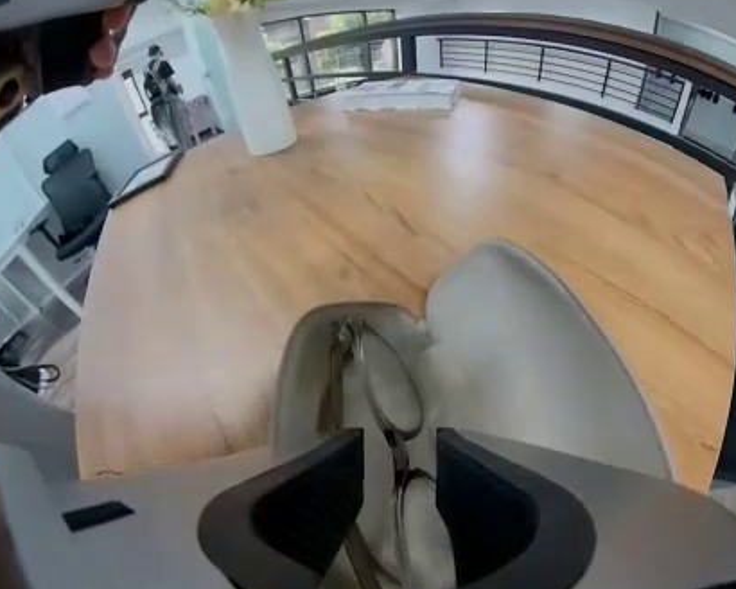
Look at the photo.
Pixel (386, 282) further away than the wooden table near (377, 212)? no
Which one is closer to the lens, pixel (473, 139) or pixel (544, 245), in this image? Closer: pixel (544, 245)
From the camera's viewpoint, is pixel (483, 146) closer in than pixel (622, 270)? no
Give the depth of pixel (352, 264) relative to the camera. Depth: 240 millimeters.
Camera distance of pixel (209, 361)? I'd say 200 millimeters.
